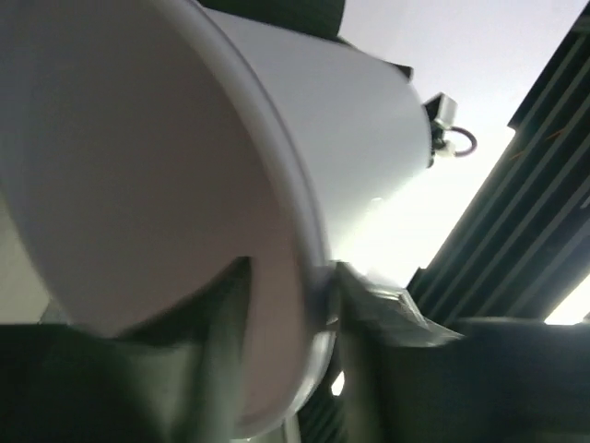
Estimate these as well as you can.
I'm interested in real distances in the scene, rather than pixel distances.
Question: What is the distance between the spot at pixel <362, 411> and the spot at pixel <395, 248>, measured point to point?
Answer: 113.5 cm

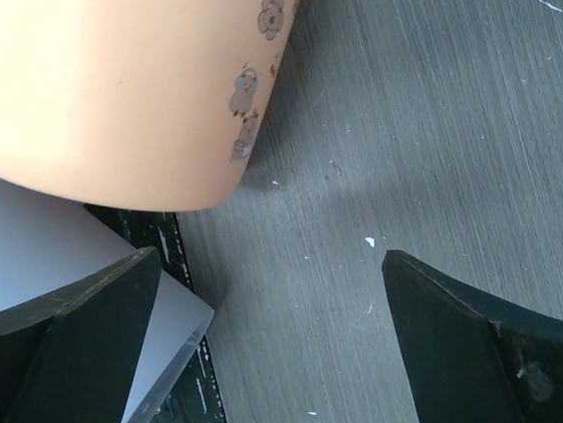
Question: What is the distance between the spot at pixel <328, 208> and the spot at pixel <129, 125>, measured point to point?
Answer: 21.0 cm

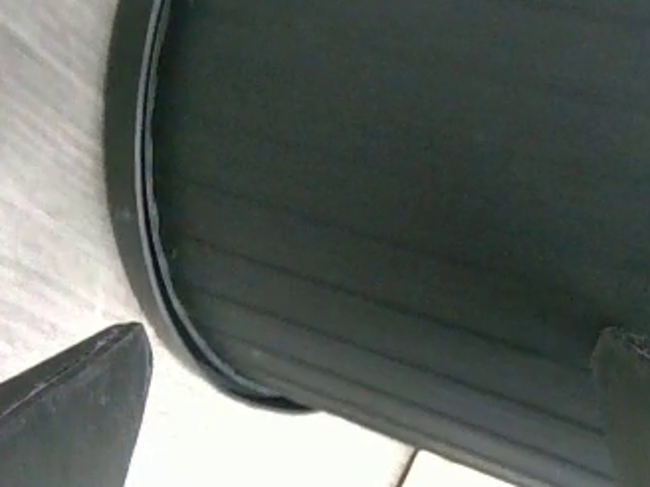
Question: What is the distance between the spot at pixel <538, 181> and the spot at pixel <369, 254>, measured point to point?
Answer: 4.6 cm

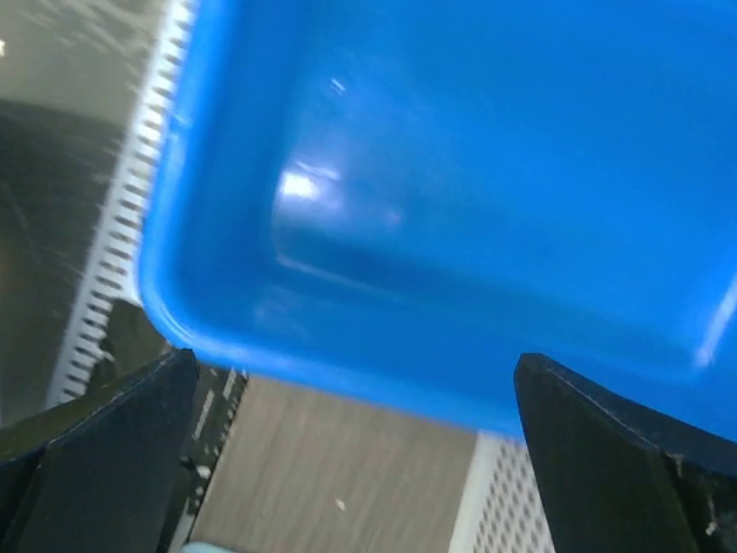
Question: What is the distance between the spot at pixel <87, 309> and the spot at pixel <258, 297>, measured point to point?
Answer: 13.4 cm

